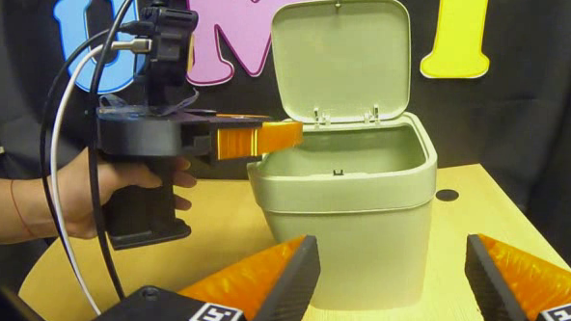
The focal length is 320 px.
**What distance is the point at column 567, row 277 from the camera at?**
I'd estimate 71 millimetres.

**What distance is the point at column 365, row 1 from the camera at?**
I'd estimate 347 millimetres.

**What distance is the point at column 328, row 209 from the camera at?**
I'd estimate 306 millimetres.

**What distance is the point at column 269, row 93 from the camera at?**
I'd estimate 665 millimetres.

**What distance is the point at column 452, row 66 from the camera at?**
I'd estimate 548 millimetres.

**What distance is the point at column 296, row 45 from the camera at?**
I'd estimate 411 millimetres.

